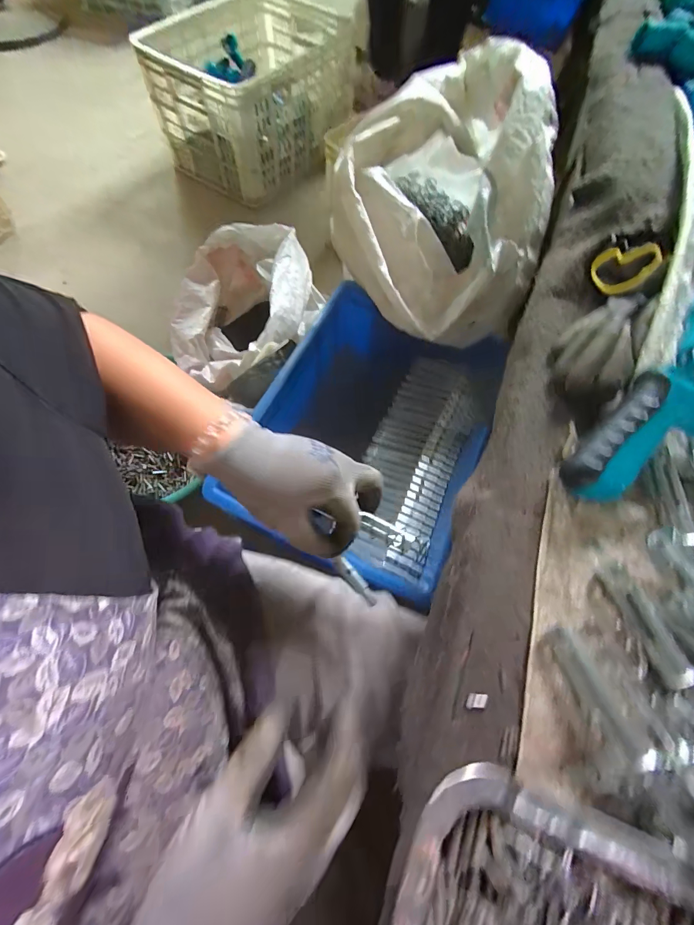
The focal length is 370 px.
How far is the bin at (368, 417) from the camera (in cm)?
52.8
